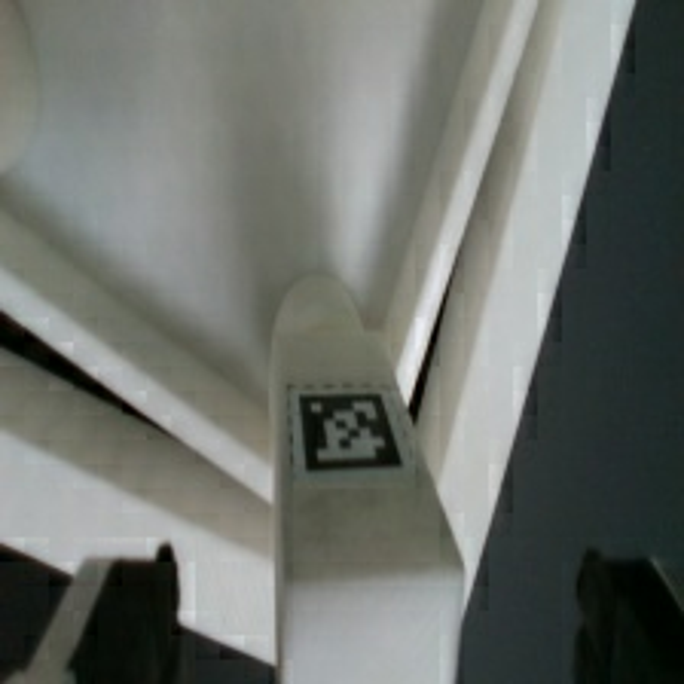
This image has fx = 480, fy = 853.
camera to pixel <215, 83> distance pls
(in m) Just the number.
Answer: 0.151
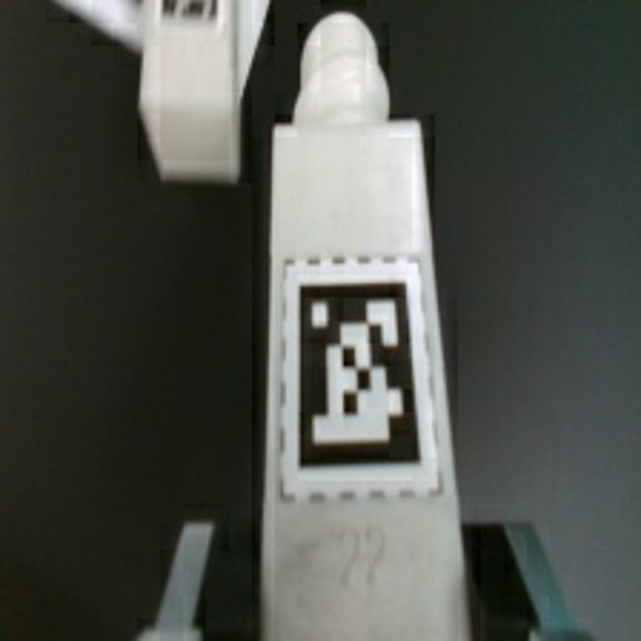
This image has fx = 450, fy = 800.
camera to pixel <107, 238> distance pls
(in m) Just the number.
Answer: 0.172
